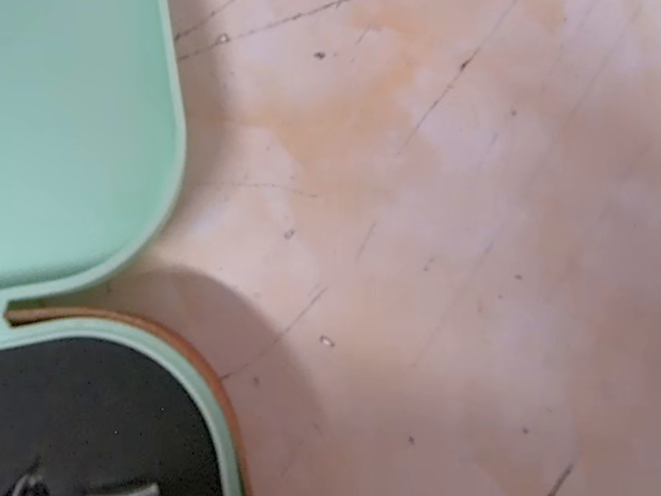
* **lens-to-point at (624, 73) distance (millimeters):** 143
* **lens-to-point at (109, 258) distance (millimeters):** 111
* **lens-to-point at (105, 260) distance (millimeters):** 111
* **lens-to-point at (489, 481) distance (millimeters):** 130
